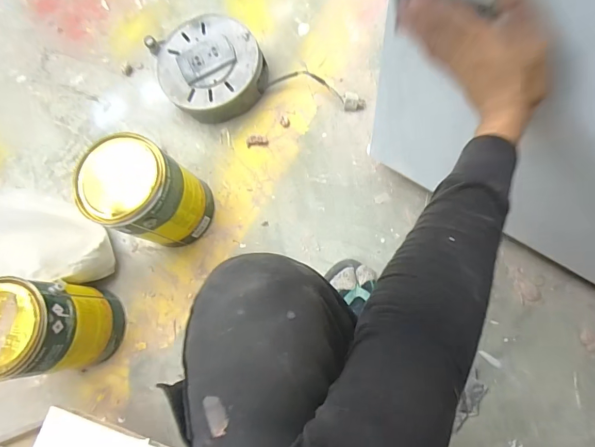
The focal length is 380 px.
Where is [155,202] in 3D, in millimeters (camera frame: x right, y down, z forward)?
(-229, -33, 635)

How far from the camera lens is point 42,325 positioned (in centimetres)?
60.7

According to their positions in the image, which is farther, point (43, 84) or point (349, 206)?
point (43, 84)

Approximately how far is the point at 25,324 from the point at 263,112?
0.580 meters

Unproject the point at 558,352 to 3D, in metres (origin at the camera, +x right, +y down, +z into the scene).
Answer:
(0.466, 0.231, 0.633)

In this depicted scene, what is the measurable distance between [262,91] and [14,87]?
0.601m

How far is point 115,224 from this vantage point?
61.7 cm

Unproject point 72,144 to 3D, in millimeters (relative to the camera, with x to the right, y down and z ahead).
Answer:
(-517, -181, 919)

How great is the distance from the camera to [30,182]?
0.916 meters

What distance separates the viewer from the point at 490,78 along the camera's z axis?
371 mm

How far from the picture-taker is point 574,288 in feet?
2.126

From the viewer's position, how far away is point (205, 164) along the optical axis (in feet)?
2.789

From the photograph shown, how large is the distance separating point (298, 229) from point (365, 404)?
55.7 cm

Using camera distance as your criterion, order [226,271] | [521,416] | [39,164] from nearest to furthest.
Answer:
[226,271], [521,416], [39,164]

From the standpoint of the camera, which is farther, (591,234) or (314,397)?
(591,234)

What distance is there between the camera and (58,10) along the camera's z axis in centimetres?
99.0

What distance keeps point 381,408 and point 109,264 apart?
0.712 metres

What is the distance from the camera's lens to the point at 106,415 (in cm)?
75.5

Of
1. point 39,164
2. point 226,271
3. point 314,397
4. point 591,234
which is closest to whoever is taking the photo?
point 314,397

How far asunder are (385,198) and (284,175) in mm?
219

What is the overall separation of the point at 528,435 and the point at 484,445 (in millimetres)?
78

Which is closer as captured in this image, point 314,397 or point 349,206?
point 314,397

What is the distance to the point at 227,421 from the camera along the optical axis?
261 mm
